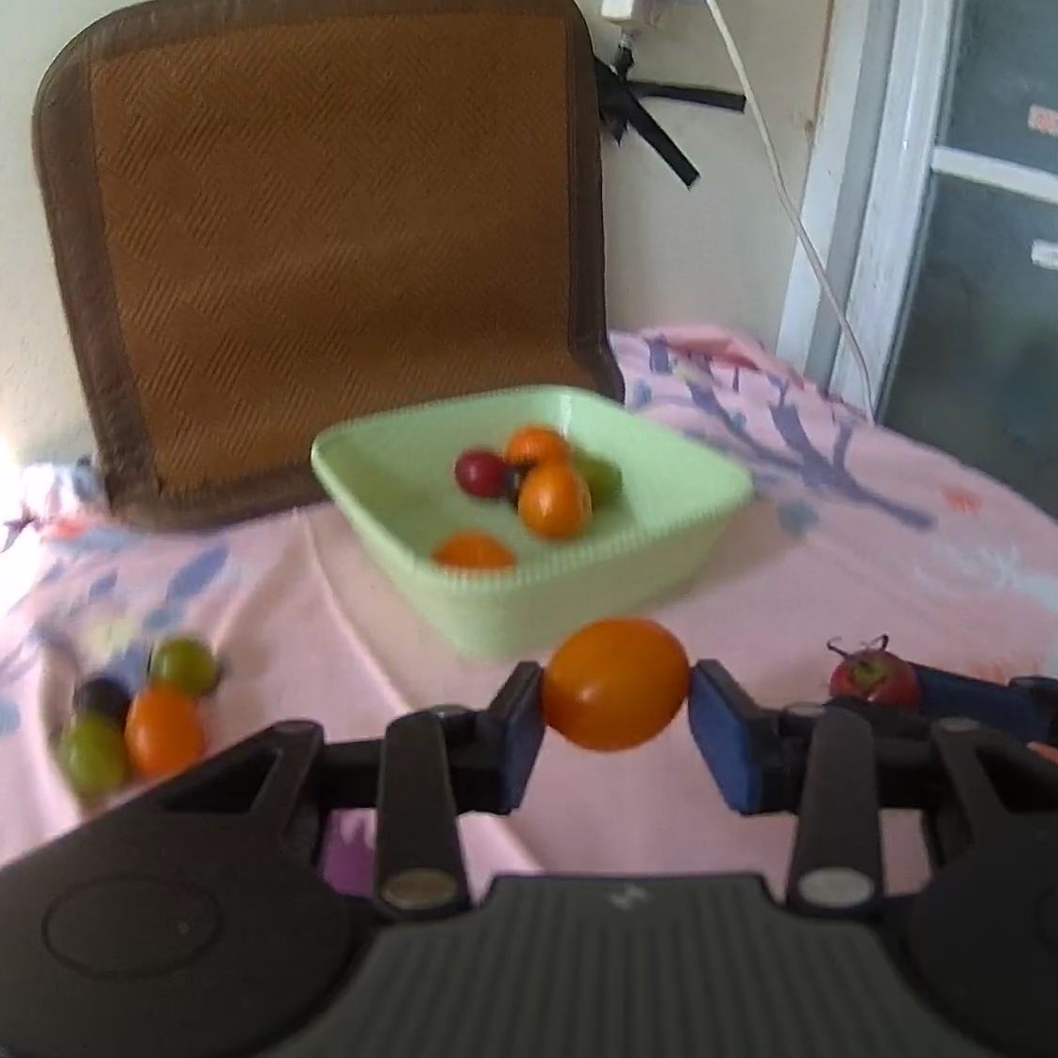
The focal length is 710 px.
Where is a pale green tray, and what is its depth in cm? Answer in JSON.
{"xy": [387, 468], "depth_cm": 36.7}
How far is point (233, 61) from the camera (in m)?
0.301
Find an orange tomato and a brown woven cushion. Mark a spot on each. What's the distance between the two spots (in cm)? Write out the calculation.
Orange tomato: pixel (618, 681), depth ≈ 13.6 cm
Brown woven cushion: pixel (325, 200), depth ≈ 38.4 cm
Offset in the image plane ≈ 30.0 cm
Depth offset = 38.4 − 13.6 = 24.8 cm
Distance = √(offset in the image plane² + depth offset²) = √(30.0² + 24.8²) = 38.9 cm
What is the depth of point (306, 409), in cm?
43.5
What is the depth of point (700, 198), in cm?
58.3
